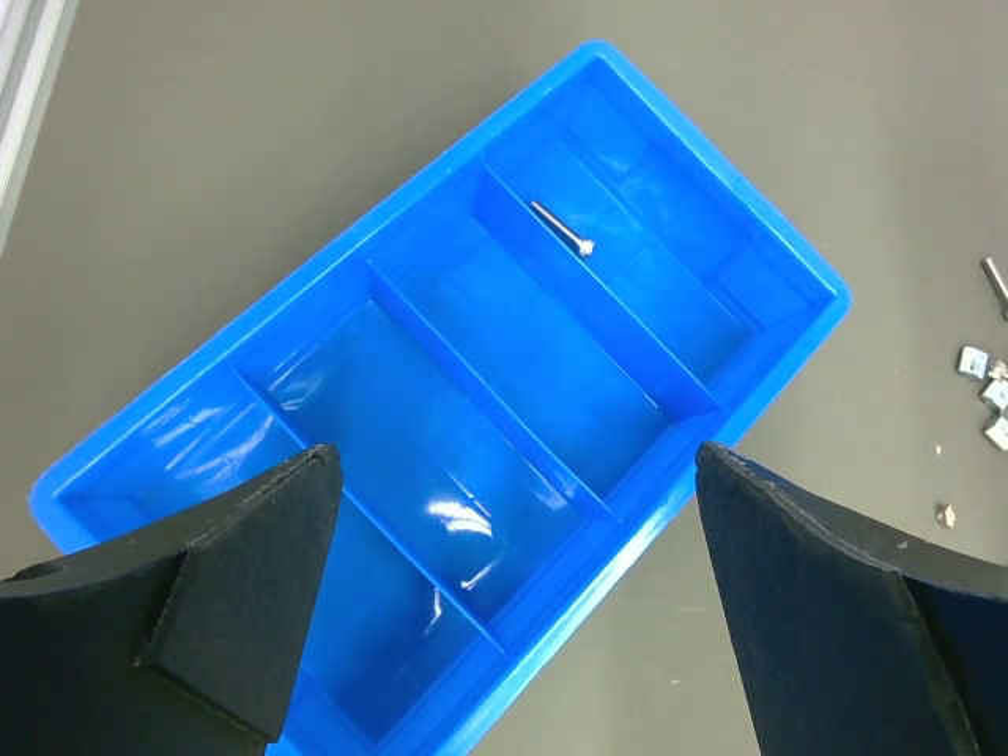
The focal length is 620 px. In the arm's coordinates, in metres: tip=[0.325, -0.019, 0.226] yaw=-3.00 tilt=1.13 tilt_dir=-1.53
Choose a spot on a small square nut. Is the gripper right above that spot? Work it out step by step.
Small square nut: at (974, 361)
Going straight down, the gripper lands at: (450, 501)
Error right in the picture ≈ 0.363 m
Error up in the picture ≈ 0.097 m
Picture right, in the arm's axes = (cos(yaw), sin(yaw)) = (cos(-3.00), sin(-3.00)) = (-0.990, -0.141)
Picture up, in the arm's axes = (-sin(yaw), cos(yaw)) = (0.141, -0.990)
Move = error right * picture right + error up * picture up = 0.363 * (-0.990, -0.141) + 0.097 * (0.141, -0.990) = (-0.346, -0.147) m
Target = tip + move = (0.325, -0.019) + (-0.346, -0.147) = (-0.021, -0.166) m
Length of the move = sqrt((-0.346)^2 + (-0.147)^2) = 0.376 m
Lined up (within 0.02 m)? 0.376 >= 0.02, so no
